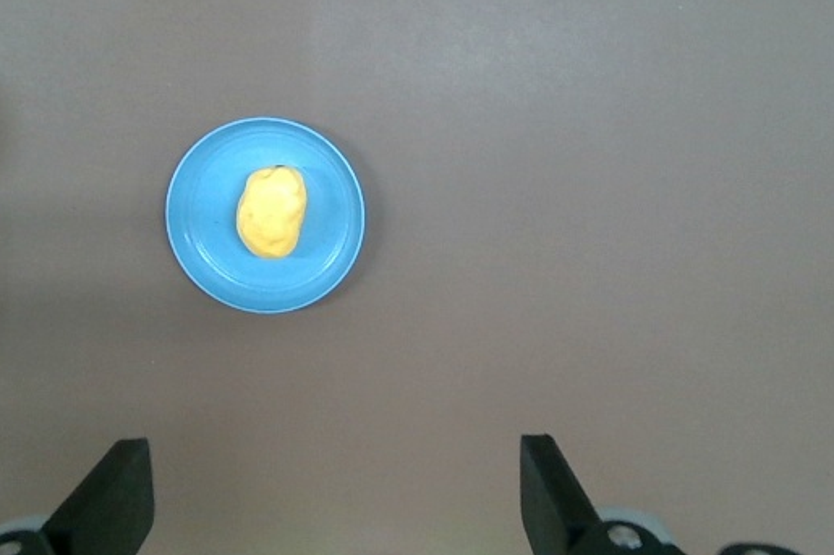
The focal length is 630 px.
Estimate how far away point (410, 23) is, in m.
0.614
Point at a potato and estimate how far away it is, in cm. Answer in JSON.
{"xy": [272, 212], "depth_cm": 59.6}
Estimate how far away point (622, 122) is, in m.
0.633
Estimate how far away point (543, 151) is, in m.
0.637
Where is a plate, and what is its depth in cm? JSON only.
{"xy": [327, 267], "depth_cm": 64.0}
